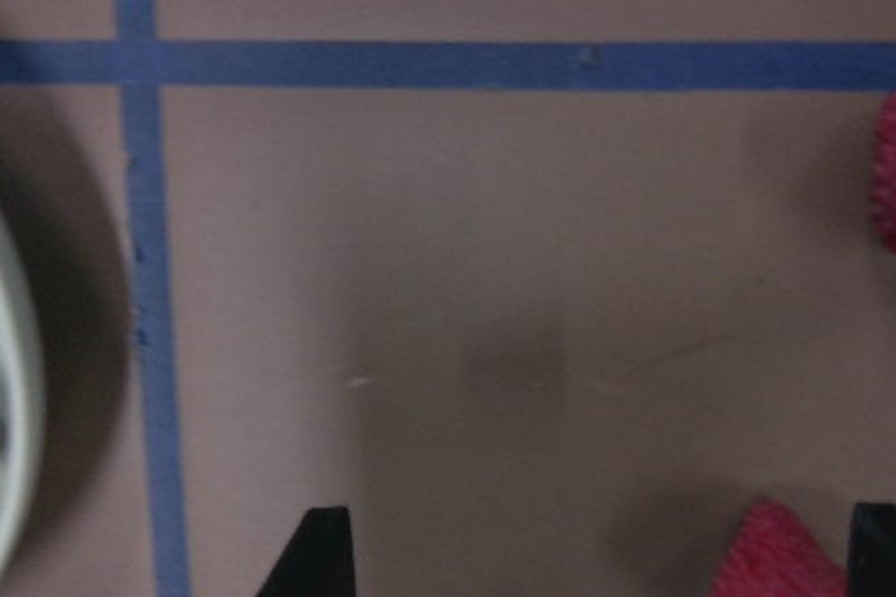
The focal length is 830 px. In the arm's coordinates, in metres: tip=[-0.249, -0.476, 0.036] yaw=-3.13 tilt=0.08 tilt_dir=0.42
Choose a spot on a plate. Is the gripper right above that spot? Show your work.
Plate: pixel (2, 479)
Where the gripper would land: (601, 457)
Error right in the image ~ -0.141 m
Error up in the image ~ -0.002 m
Image right, in the arm's axes = (cos(yaw), sin(yaw)) = (cos(-3.13), sin(-3.13)) = (-1.000, -0.012)
Image up, in the arm's axes = (-sin(yaw), cos(yaw)) = (0.012, -1.000)
Move = error right * image right + error up * image up = -0.141 * (-1.000, -0.012) + (-0.002) * (0.012, -1.000) = (0.141, 0.004) m
New position = tip + move = (-0.249, -0.476) + (0.141, 0.004) = (-0.108, -0.472) m
Distance to move = sqrt(0.141**2 + 0.004**2) = 0.141 m
Lined up (within 0.02 m)? 0.141 >= 0.02, so no
